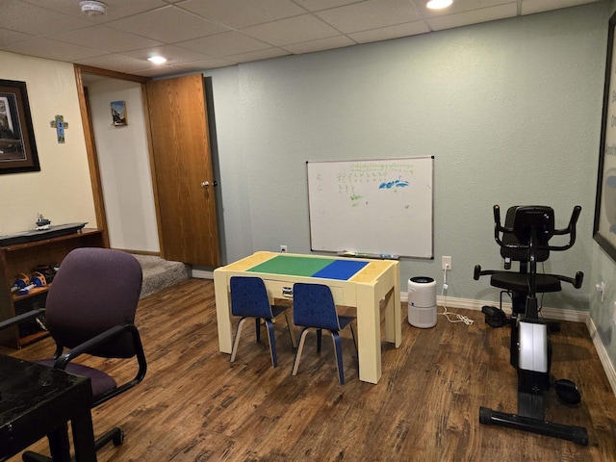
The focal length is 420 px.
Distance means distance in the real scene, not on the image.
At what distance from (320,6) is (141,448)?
2.78 m

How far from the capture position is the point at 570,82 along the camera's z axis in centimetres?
310

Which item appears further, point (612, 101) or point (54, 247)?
point (54, 247)

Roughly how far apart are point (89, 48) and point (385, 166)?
2.69 m

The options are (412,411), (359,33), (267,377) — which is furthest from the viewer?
(359,33)

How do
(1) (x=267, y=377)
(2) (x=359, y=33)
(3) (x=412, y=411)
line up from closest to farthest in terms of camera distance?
(3) (x=412, y=411) < (1) (x=267, y=377) < (2) (x=359, y=33)

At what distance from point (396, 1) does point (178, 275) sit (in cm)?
360

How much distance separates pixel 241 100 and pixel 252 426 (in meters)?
3.23

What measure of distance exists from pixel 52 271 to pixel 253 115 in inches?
93.5

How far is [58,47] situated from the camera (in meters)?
3.41

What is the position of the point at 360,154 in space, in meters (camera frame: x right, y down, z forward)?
(0.49, -0.71, 3.90)

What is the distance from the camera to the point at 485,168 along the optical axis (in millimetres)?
3443

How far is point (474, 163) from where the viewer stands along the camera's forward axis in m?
3.47

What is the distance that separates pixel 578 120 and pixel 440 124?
991 mm

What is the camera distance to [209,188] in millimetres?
4570

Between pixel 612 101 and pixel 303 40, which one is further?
pixel 303 40

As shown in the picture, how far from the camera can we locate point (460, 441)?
6.66 ft

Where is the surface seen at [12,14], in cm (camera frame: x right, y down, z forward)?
(-186, -136, 265)

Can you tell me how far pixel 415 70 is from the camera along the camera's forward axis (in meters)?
3.55

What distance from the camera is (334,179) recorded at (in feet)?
13.3

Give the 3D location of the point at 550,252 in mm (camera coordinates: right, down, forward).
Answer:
(1876, 168, 3266)

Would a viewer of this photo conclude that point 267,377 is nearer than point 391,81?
Yes

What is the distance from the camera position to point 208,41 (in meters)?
3.44
